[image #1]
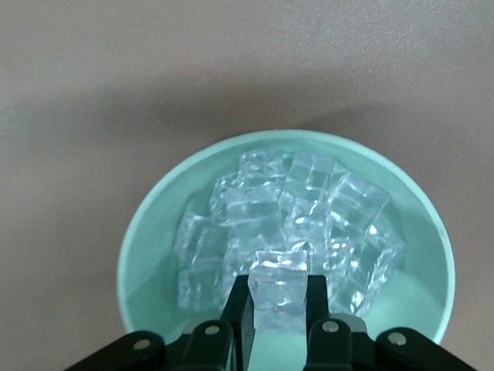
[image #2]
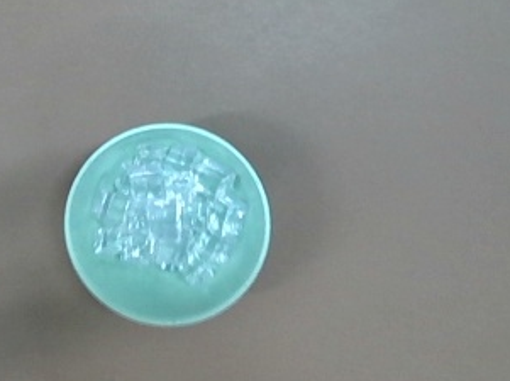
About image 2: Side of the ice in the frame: left.
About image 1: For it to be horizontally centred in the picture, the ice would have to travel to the left.
